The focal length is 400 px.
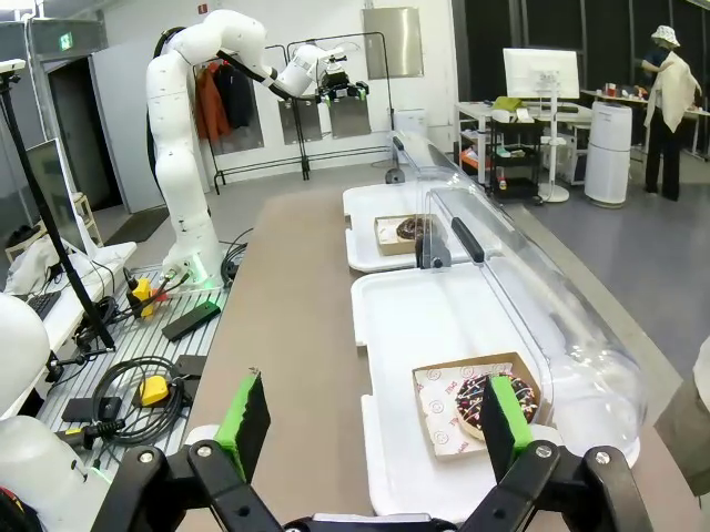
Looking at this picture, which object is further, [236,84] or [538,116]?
[236,84]

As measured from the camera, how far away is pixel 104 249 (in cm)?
125.4

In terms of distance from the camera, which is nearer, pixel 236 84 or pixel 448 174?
pixel 448 174

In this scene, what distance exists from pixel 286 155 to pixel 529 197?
250.7 cm

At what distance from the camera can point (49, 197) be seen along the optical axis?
2.782 ft

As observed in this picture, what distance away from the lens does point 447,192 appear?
590 millimetres

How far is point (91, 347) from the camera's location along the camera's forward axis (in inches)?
33.85

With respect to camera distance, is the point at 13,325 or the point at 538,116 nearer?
the point at 13,325

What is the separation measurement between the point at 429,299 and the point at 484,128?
2.65 meters

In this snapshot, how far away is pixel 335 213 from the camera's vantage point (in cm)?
104.3

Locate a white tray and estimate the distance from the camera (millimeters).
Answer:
(411, 321), 613 millimeters

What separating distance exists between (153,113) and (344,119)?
3.38m

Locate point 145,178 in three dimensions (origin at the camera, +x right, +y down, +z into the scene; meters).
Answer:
(-2.313, -1.063, 3.930)

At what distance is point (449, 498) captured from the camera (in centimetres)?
35.2

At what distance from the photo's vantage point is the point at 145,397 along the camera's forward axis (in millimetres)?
686

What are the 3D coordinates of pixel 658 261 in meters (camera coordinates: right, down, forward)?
(1.998, -0.096, 2.132)

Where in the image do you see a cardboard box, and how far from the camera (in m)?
(450, 412), 0.451 m

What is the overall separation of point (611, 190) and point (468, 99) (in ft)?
6.27

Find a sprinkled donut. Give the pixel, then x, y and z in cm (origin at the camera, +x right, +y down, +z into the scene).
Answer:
(472,402), at (13.0, 14.3, 42.5)

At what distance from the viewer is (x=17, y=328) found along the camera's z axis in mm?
331
